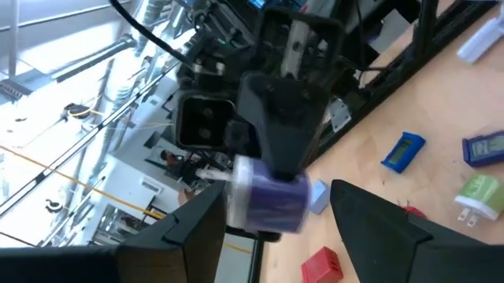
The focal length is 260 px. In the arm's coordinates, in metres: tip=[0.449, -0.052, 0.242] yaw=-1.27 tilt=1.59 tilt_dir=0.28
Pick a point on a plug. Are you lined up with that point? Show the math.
Plug: pixel (271, 200)
Spot straight below the gripper: (288, 195)
Error right in the picture ≈ -0.007 m
Error up in the picture ≈ 0.001 m
Picture right, in the arm's axes = (cos(yaw), sin(yaw)) = (cos(-1.27), sin(-1.27)) = (0.296, -0.955)
Picture up, in the arm's axes = (-sin(yaw), cos(yaw)) = (0.955, 0.296)
Move = error right × picture right + error up × picture up = -0.007 × (0.296, -0.955) + 0.001 × (0.955, 0.296) = (-0.001, 0.007) m
New position = tip + move = (0.449, -0.052) + (-0.001, 0.007) = (0.448, -0.045) m
Length of the move = √((-0.001)² + 0.007²) = 0.007 m
Lined up (within 0.02 m)? 0.007 < 0.02, so yes
